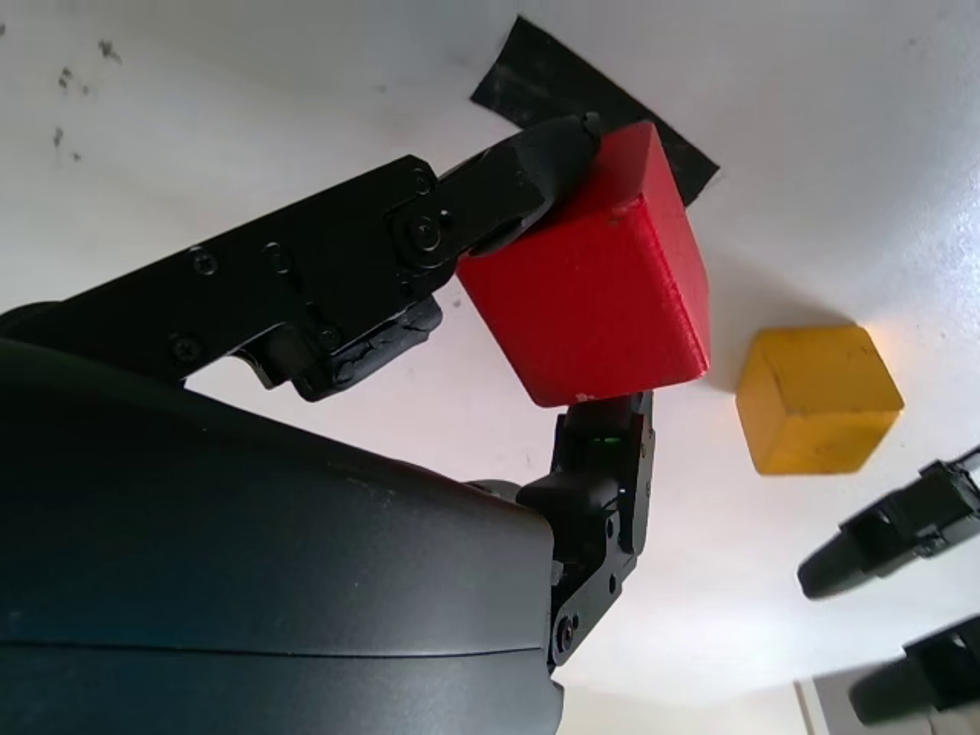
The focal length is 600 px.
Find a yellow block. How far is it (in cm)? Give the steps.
Position in the image: (818, 401)
Opposite edges: (737, 403), (900, 397)
Apparent size = sqrt((900 - 737)^2 + (403 - 397)^2) = 163 px
True size: about 6.9 cm
Distance from the camera = focal length * true size / apparent size = 600 * 6.9 / 163 = 25.4 cm
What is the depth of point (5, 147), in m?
0.205
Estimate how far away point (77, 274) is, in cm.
24.8
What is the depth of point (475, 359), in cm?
28.3
